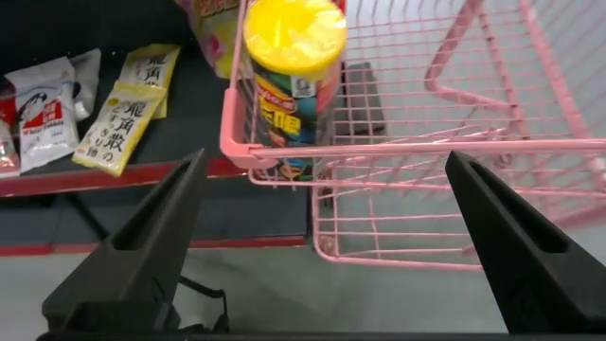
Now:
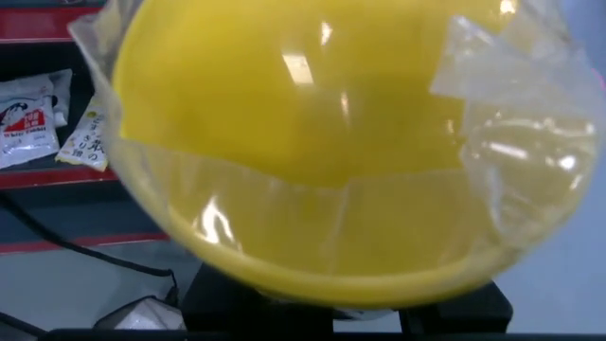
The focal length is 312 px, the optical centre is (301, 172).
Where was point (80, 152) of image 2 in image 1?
[95, 152]
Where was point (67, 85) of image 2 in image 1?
[95, 68]
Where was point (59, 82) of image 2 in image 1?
[84, 66]
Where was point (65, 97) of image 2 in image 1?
[91, 82]
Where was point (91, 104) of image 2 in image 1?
[115, 90]
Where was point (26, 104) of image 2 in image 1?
[45, 94]
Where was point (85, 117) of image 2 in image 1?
[106, 106]
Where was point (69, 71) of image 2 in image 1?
[97, 51]
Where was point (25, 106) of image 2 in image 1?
[44, 97]
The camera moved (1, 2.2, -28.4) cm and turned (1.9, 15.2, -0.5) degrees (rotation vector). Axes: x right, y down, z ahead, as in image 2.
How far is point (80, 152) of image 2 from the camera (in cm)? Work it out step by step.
In image 1: (95, 152)
Lens distortion: small
Without the rotation = (95, 152) rotated by (-1.9, -15.2, 0.5) degrees = (-52, 156)
Disparity in x = -52 - 80 = -132 px
Pixels from centre = -52 - 301 = -353 px
Depth = (focal length * move right - pixels from centre * move ahead) / disparity = (312 * 1 - (-353) * (-28.4)) / (-132) = (312 - 10025.2) / (-132) = -9713.2 / (-132) = 73.6 cm
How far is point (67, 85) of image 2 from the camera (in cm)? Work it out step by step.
In image 1: (95, 68)
Lens distortion: small
Without the rotation = (95, 68) rotated by (-1.9, -15.2, 0.5) degrees = (-48, 51)
Disparity in x = -48 - 67 = -115 px
Pixels from centre = -48 - 301 = -349 px
Depth = (focal length * move right - pixels from centre * move ahead) / disparity = (312 * 1 - (-349) * (-28.4)) / (-115) = (312 - 9911.6) / (-115) = -9599.6 / (-115) = 83.5 cm
